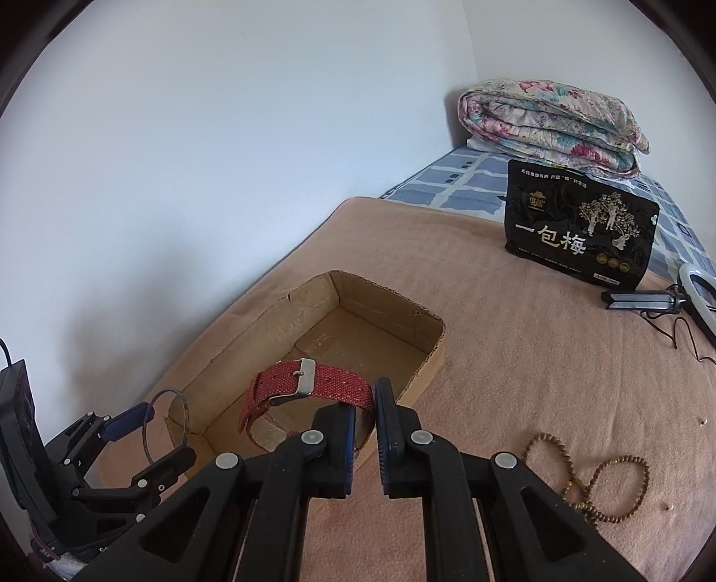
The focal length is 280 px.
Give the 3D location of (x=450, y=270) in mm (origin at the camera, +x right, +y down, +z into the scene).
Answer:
(129, -58, 378)

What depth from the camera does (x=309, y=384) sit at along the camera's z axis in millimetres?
103

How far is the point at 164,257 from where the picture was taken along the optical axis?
0.322 m

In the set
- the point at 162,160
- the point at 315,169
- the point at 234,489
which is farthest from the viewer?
the point at 315,169

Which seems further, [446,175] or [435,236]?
[446,175]

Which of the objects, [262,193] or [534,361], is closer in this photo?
[534,361]

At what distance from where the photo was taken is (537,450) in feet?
0.617

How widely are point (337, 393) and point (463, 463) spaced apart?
5.4 cm

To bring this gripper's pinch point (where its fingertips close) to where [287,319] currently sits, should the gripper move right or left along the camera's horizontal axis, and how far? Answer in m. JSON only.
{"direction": "left", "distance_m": 0.086}

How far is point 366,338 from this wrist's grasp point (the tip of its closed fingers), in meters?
0.187

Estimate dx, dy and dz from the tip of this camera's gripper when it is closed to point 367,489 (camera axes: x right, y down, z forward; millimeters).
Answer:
(5, 119, 75)

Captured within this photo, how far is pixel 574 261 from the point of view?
303 mm

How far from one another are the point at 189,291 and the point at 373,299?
0.292 meters

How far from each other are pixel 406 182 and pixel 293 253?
1.355 ft

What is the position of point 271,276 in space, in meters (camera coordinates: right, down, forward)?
(-0.151, -0.058, 0.452)

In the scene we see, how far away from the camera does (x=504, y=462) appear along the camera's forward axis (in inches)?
2.53

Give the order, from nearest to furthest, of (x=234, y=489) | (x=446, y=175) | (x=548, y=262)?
(x=234, y=489) < (x=548, y=262) < (x=446, y=175)

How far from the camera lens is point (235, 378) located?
28.2cm

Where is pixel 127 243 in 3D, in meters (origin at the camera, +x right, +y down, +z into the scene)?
(-0.319, -0.092, 0.268)

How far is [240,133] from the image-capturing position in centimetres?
34.0

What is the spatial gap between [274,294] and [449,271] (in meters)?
0.268

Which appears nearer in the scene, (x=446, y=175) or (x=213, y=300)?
(x=213, y=300)

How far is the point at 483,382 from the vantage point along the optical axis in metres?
0.253

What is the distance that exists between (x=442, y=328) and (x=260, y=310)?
0.277 m

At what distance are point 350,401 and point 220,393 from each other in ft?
0.776

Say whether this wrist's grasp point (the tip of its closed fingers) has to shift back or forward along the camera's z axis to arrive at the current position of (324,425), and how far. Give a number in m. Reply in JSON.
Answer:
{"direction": "back", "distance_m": 0.041}

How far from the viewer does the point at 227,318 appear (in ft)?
1.305
